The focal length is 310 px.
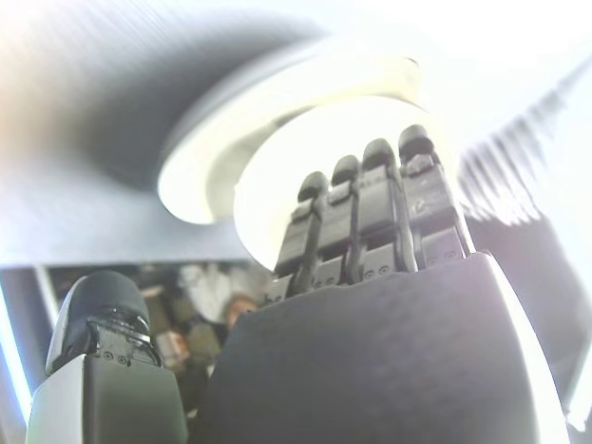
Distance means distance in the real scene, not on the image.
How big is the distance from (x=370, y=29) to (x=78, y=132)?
0.532 feet

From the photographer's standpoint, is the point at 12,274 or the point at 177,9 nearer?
the point at 177,9

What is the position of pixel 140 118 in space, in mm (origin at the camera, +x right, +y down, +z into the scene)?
(-81, -54, 170)

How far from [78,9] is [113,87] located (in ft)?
0.123

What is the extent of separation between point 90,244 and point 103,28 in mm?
228

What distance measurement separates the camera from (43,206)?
0.686 ft

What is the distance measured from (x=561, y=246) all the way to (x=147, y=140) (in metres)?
0.722

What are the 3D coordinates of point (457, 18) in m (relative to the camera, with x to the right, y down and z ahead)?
(0.103, -0.130, 0.197)

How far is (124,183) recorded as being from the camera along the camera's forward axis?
0.728 feet

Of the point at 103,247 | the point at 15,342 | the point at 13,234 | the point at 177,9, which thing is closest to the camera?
the point at 177,9

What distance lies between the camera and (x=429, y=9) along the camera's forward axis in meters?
0.179

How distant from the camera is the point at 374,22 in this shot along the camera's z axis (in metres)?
0.173

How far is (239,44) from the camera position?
0.150 metres

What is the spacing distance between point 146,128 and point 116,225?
13.4cm

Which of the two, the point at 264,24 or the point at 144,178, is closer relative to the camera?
the point at 264,24

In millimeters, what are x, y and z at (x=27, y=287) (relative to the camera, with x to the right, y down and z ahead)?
(-406, 99, 487)

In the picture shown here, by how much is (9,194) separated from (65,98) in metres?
0.086

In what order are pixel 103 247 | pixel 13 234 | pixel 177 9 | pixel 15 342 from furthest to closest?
pixel 15 342
pixel 103 247
pixel 13 234
pixel 177 9

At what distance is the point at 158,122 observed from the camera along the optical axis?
6.99 inches

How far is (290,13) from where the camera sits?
14.5cm

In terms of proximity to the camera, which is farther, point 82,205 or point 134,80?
point 82,205

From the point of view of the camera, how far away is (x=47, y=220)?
0.225 metres

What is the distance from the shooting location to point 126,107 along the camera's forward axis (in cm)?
16.0
